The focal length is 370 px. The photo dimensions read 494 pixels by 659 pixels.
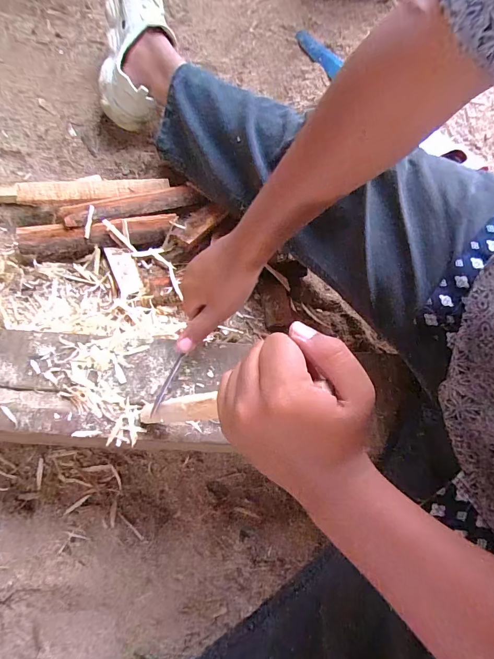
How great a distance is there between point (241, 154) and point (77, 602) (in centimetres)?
64.2

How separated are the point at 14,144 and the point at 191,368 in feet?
1.86

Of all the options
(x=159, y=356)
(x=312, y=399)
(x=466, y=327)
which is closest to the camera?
(x=312, y=399)

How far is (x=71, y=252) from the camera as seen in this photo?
58.1cm

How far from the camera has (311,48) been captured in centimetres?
76.8

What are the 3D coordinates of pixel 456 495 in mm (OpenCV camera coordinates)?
(183, 145, 323)

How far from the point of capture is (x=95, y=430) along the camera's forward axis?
1.300ft

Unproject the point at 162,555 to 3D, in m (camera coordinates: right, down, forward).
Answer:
(-0.113, 0.303, 0.495)

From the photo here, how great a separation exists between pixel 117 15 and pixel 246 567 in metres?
0.91

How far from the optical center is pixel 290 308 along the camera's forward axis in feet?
1.90

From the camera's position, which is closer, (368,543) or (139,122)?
(368,543)

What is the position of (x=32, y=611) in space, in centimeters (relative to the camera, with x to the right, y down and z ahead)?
(-27.5, 36.1, 47.2)

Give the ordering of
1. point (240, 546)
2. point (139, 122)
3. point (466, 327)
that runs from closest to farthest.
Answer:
point (466, 327), point (240, 546), point (139, 122)

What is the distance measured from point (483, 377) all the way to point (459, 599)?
163 mm

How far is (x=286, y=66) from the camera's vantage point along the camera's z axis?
0.76 metres

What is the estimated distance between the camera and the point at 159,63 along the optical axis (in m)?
0.62

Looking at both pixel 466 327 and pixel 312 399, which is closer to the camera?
pixel 312 399

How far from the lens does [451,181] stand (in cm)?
38.7

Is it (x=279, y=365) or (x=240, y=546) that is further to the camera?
(x=240, y=546)

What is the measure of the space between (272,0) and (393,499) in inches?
39.22

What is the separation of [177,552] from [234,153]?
0.57 m

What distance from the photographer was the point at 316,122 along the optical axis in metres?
0.29

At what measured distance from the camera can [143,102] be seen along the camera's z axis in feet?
2.09
